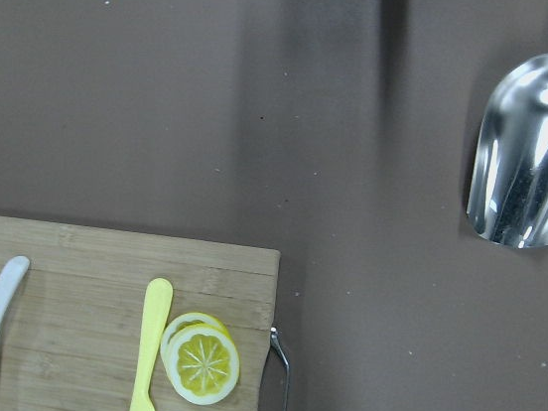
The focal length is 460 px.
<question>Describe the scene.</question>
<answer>A wooden board lies at the lower left of a dark surface, with lemon slices and a yellow-green utensil on it. A pale handle shows at the left edge, and a thin metal piece sits by the board's right side. A shiny metal scoop-like object is at the right.</answer>
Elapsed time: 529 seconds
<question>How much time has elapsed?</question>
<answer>529 seconds</answer>
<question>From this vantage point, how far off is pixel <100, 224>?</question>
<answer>16.1 in</answer>
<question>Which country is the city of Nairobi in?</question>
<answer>Kenya</answer>
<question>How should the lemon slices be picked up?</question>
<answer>Grip them gently by the rind so they don't get squashed or slide apart.</answer>
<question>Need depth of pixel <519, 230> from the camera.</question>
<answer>13.8 in</answer>
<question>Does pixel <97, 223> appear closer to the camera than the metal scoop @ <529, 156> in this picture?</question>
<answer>no</answer>
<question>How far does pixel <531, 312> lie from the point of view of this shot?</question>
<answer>14.2 in</answer>
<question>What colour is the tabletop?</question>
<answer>Dark greyish brown</answer>
